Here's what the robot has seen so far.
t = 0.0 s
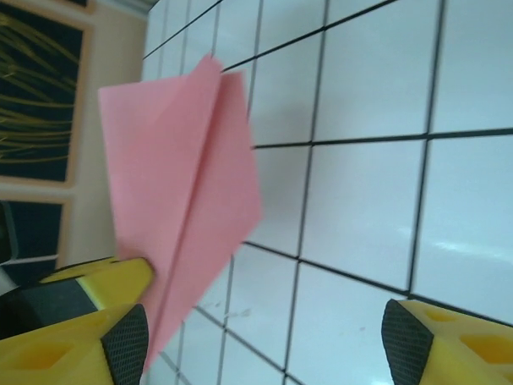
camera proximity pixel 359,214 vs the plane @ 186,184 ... plane @ 186,184
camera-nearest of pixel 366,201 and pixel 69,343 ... pixel 69,343
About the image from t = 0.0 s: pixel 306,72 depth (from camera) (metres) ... 0.301
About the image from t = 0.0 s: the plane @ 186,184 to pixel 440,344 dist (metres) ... 0.162
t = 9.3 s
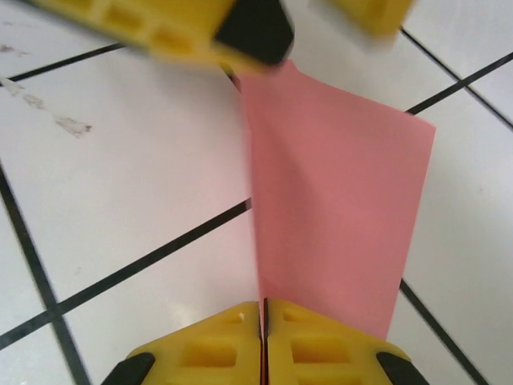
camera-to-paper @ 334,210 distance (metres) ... 0.126
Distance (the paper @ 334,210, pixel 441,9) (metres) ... 0.155
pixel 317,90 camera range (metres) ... 0.154
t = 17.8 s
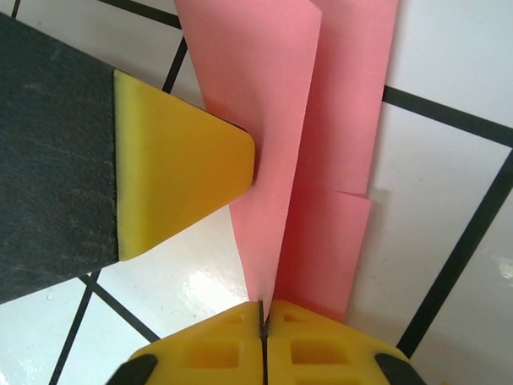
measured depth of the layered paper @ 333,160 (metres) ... 0.087
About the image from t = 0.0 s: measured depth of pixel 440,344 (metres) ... 0.065
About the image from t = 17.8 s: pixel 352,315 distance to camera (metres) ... 0.086
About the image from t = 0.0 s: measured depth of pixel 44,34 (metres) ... 0.631
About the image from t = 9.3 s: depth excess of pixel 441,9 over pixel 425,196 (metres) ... 0.061
